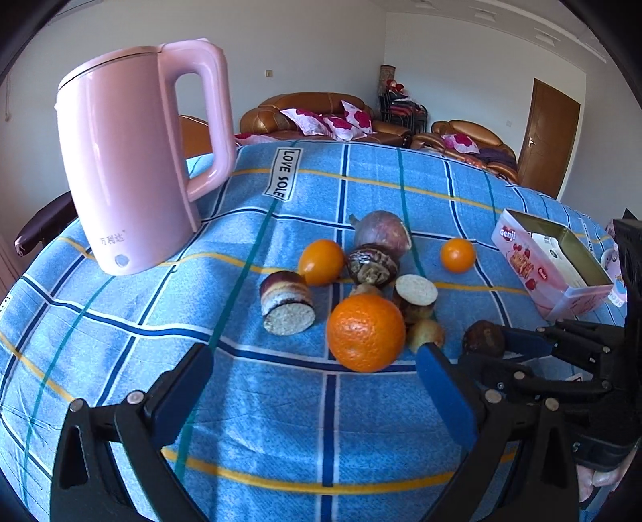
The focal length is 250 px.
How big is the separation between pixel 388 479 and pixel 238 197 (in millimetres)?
309

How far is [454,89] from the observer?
101.09 inches

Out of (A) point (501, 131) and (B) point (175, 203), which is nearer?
(B) point (175, 203)

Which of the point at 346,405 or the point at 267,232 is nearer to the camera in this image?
the point at 346,405

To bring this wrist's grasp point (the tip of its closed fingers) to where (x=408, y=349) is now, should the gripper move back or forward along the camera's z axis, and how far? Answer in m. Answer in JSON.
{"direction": "forward", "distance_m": 0.022}

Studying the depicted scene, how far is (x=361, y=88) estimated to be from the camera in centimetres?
294.0

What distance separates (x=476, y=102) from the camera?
2.47 metres

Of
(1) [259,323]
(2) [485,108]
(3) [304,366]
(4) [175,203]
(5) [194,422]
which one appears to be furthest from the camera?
(2) [485,108]

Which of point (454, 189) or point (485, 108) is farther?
point (485, 108)

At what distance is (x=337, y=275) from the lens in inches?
7.50

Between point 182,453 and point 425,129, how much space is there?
14.757 ft

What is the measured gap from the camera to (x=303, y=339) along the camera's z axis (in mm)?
158

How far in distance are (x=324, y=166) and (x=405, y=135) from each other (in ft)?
10.71

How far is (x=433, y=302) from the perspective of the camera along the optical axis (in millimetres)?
151

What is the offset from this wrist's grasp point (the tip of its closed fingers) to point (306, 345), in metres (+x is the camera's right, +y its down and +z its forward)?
(-0.005, 0.011, 0.024)

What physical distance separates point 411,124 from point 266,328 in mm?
3893

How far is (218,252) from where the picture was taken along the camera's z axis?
20.8cm

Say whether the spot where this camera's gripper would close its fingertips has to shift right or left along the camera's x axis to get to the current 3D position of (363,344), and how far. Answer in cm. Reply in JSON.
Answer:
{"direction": "right", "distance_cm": 2.6}

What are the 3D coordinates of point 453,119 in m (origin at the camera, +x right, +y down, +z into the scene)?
(2.243, -2.504, 2.890)

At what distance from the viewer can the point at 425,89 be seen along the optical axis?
9.456ft

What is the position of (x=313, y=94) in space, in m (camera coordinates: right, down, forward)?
(0.002, -2.021, 2.226)

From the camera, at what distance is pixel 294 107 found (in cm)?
206.3

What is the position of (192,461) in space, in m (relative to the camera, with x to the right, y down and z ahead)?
(-0.064, 0.098, 0.090)

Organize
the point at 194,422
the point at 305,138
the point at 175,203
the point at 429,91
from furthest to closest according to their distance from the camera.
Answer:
the point at 429,91, the point at 305,138, the point at 175,203, the point at 194,422

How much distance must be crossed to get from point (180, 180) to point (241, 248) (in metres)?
0.10

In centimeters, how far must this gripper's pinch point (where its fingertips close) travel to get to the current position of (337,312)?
1.9

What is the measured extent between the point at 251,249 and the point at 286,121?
86.32 inches
